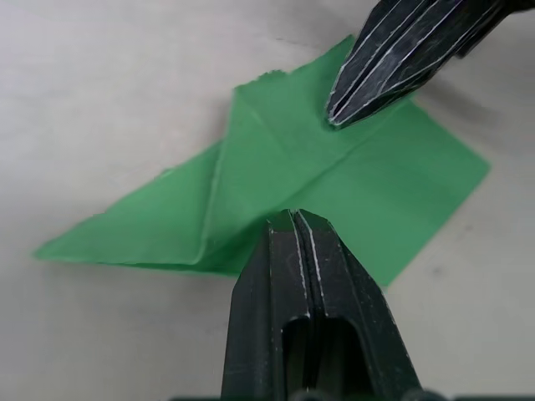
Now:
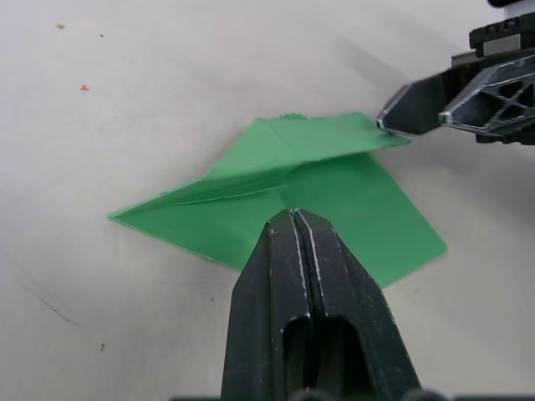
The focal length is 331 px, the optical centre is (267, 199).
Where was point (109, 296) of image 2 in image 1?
[71, 353]
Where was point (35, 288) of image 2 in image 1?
out of view
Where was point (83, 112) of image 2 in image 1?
out of view
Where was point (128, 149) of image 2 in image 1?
[39, 142]
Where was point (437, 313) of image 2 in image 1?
[481, 236]
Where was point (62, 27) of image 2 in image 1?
out of view
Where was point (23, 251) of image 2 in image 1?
out of view
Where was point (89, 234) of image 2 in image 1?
[18, 278]
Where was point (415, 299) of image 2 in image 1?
[451, 227]
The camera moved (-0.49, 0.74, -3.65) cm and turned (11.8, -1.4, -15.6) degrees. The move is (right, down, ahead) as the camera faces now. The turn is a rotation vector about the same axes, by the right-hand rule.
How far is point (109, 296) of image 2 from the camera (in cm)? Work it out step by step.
Match in image 1: (71, 353)
Lens distortion: small
Corrected for the turn = (71, 353) rotated by (-11.8, 1.4, 15.6) degrees = (15, 375)
Parallax in x = 15 - 109 = -94 px
Pixels from centre = 15 - 267 = -252 px
Depth = (focal length * move right - pixels from centre * move ahead) / parallax = (331 * (-0.49) - (-252) * (-3.65)) / (-94) = (-162.19 - 919.8) / (-94) = -1081.99 / (-94) = 11.5 cm
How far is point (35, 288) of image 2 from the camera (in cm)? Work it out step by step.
Match in image 1: out of view, so can't triangulate
Depth: about 10.9 cm
